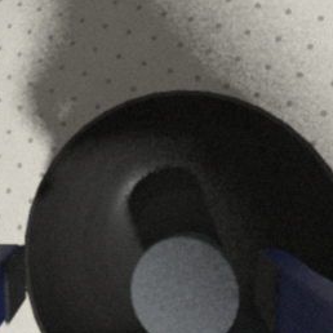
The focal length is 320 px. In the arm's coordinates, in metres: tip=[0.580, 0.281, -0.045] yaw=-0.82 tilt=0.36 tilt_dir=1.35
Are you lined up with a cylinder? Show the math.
Cylinder: at (185, 291)
Spot straight below the gripper: (154, 263)
Gap right in the image ≈ 0.015 m
Gap up in the image ≈ -0.011 m
Image right, in the arm's axes = (cos(yaw), sin(yaw)) = (cos(-0.82), sin(-0.82)) = (0.682, -0.731)
Image up, in the arm's axes = (-sin(yaw), cos(yaw)) = (0.731, 0.682)
Move = gap right × image right + gap up × image up = 0.015 × (0.682, -0.731) + (-0.011) × (0.731, 0.682) = (0.002, -0.018) m
Target = tip + move = (0.580, 0.281) + (0.002, -0.018) = (0.582, 0.263) m
Length of the move = √(0.002² + (-0.018)²) = 0.018 m
Lined up (within 0.02 m)? 0.018 < 0.02, so yes
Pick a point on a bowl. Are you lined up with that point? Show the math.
Bowl: at (160, 194)
Spot straight below the gripper: (154, 263)
Gap right in the image ≈ -0.008 m
Gap up in the image ≈ 0.040 m
Image right, in the arm's axes = (cos(yaw), sin(yaw)) = (cos(-0.82), sin(-0.82)) = (0.682, -0.731)
Image up, in the arm's axes = (-sin(yaw), cos(yaw)) = (0.731, 0.682)
Move = gap right × image right + gap up × image up = -0.008 × (0.682, -0.731) + 0.040 × (0.731, 0.682) = (0.024, 0.033) m
Target = tip + move = (0.580, 0.281) + (0.024, 0.033) = (0.604, 0.314) m
Length of the move = √(0.024² + 0.033²) = 0.041 m
Lined up (within 0.02 m)? 0.041 ≥ 0.02, so no
